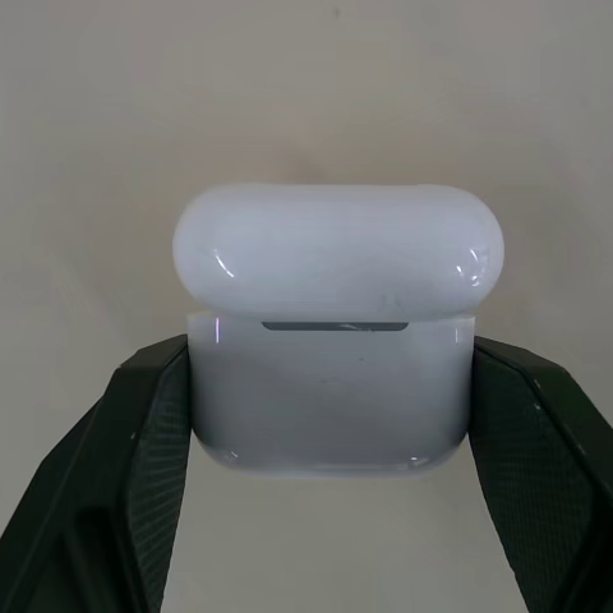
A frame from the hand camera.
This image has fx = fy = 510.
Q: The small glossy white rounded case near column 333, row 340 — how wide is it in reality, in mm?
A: 49 millimeters
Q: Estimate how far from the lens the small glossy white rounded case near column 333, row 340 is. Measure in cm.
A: 8.2 centimeters
